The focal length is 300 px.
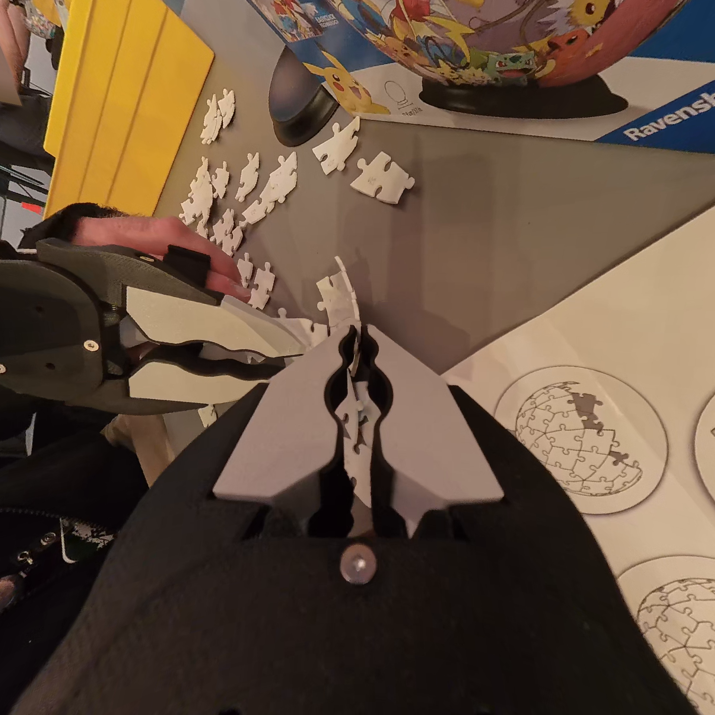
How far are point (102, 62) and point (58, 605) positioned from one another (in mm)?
489

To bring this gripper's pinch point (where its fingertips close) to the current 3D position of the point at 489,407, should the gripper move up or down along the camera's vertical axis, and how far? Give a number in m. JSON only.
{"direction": "down", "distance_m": 0.036}

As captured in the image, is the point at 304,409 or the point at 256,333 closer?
the point at 304,409

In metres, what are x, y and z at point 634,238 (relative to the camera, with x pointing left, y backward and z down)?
(-0.096, -0.104, -0.041)

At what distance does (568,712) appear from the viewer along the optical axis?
0.04 metres

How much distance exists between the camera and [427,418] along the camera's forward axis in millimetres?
83

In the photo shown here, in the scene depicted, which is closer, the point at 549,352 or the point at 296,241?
the point at 549,352

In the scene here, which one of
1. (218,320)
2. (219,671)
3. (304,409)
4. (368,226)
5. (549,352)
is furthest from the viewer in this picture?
(368,226)

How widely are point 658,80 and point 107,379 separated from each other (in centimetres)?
24.5

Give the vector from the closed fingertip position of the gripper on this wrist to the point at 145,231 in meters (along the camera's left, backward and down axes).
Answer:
(0.114, -0.008, -0.053)

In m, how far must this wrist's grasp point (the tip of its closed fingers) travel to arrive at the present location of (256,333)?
0.06

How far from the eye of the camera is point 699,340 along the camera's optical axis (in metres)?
0.09

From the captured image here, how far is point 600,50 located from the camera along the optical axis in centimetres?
8.1

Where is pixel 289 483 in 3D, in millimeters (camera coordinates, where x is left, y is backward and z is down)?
(15, -66, 28)

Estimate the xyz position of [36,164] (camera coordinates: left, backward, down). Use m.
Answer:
(1.346, -1.258, -0.808)

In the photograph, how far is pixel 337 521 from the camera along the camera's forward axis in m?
0.17

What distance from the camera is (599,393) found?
105 mm

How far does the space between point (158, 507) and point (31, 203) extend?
4.02m

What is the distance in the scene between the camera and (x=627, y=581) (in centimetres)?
9.5

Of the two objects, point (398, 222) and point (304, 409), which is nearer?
point (304, 409)

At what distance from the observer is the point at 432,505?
0.209 feet

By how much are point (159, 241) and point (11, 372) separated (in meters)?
0.10

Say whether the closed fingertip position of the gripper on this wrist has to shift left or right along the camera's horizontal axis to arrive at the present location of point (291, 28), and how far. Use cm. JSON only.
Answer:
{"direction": "left", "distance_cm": 3.1}

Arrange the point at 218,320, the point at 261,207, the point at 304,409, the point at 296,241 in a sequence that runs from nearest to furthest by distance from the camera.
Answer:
the point at 304,409
the point at 218,320
the point at 296,241
the point at 261,207

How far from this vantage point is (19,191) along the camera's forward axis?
2.68 metres

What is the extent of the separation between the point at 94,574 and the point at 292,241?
0.32 meters

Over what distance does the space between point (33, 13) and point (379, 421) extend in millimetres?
2147
